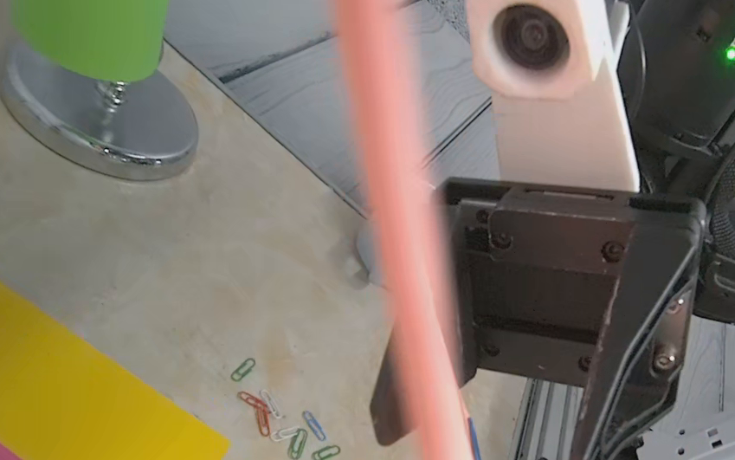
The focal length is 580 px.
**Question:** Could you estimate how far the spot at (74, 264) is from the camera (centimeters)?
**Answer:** About 48.1 centimeters.

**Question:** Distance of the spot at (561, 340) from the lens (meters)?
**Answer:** 0.193 meters.

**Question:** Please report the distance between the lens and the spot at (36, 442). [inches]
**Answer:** 15.1 inches or so.

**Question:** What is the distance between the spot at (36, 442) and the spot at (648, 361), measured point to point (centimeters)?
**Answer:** Close to 36.5 centimeters.

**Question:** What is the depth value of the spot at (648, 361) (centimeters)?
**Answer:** 16.3 centimeters, roughly.

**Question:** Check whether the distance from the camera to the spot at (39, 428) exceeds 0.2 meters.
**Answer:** Yes.

